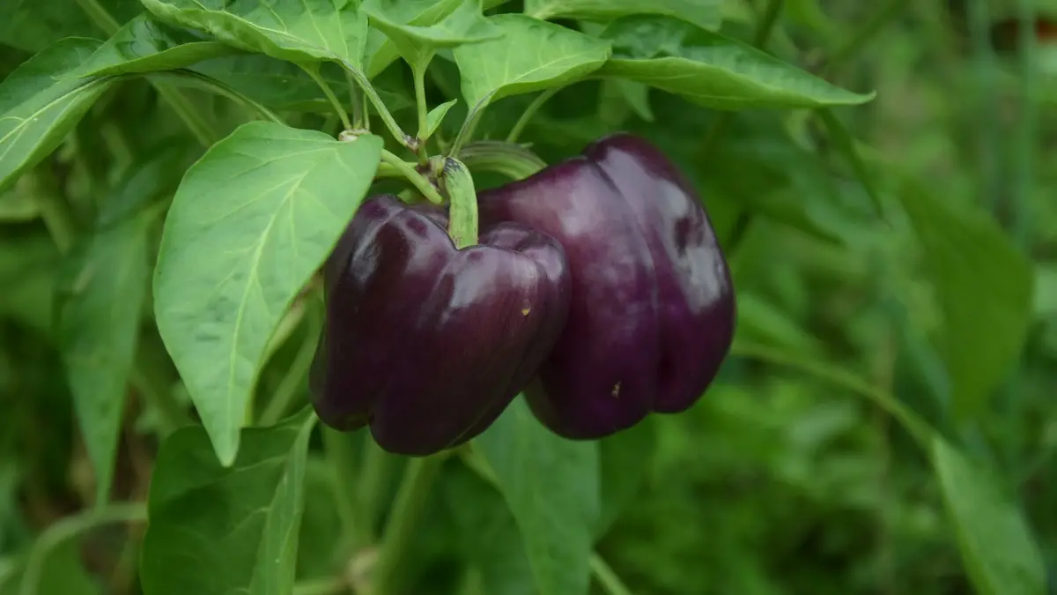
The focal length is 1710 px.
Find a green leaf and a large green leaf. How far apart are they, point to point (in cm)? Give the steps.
Green leaf: at (249, 256), depth ≈ 42.1 cm
Large green leaf: at (111, 306), depth ≈ 59.3 cm
Gap in the image plane ≈ 7.7 cm
Depth gap = 59.3 − 42.1 = 17.2 cm
Straight-line distance = √(gap in the image plane² + depth gap²) = √(7.7² + 17.2²) = 18.8 cm
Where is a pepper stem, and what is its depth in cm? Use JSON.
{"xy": [460, 203], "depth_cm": 47.6}
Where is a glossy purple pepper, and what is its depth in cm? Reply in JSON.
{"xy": [624, 286], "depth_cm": 51.0}
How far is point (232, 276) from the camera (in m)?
0.419
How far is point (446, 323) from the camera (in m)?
0.478
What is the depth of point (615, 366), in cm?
51.6
